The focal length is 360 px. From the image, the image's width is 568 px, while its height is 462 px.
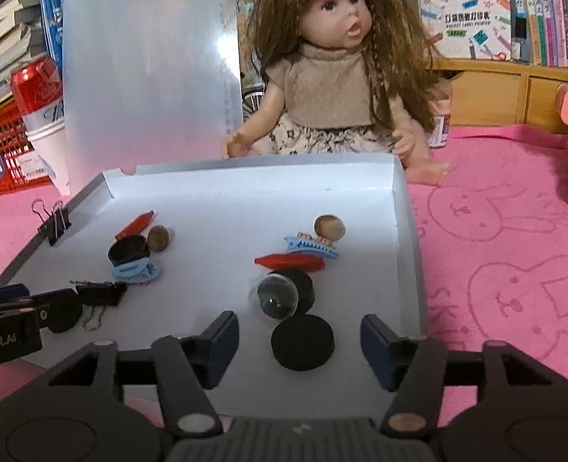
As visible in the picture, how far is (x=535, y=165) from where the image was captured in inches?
12.18

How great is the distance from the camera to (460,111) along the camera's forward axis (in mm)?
375

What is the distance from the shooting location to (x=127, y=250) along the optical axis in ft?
0.856

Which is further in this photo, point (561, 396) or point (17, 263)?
point (17, 263)

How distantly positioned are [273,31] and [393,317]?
0.264 meters

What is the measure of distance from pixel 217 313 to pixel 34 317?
0.359 ft

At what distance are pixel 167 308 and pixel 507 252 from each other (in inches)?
9.34

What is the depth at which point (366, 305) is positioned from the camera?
0.203m

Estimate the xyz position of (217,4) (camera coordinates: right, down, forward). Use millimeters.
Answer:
(-76, -248, 334)

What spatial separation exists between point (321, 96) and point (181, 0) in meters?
0.202

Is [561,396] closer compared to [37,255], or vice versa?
[561,396]

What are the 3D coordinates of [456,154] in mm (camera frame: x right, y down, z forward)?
(182, -82, 345)

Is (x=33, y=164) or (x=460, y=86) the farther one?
(x=33, y=164)

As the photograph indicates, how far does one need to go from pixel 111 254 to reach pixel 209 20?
265 millimetres

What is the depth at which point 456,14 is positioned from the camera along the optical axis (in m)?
0.320

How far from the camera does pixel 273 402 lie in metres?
0.163

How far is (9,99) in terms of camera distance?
0.372 metres

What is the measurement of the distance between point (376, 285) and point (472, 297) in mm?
61

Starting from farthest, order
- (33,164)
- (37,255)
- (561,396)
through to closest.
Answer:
(33,164) → (37,255) → (561,396)

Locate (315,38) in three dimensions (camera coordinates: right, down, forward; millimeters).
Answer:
(26, -170, 285)

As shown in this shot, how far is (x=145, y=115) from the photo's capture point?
0.370m

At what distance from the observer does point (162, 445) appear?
0.050 metres

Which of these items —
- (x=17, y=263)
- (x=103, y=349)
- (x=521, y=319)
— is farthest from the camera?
(x=17, y=263)
